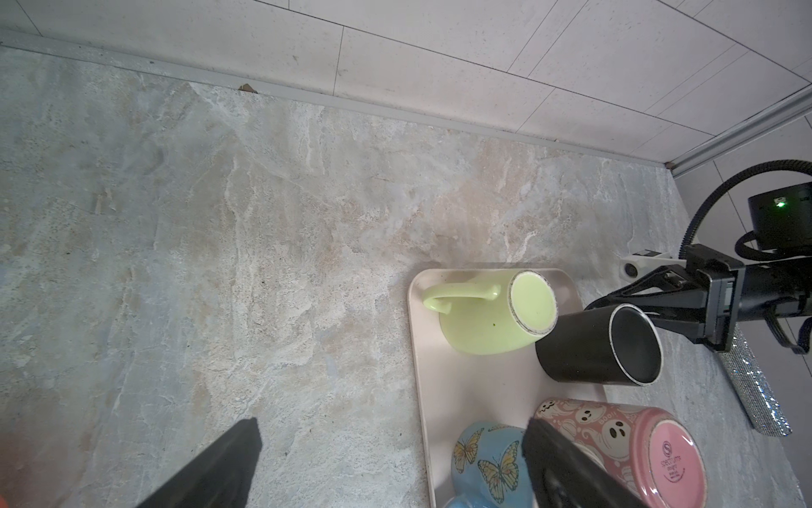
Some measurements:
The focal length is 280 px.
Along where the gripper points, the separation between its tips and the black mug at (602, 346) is 165 millimeters.
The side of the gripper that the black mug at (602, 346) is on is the right.
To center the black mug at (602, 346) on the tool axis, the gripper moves 215 millimeters right and 113 millimeters down.
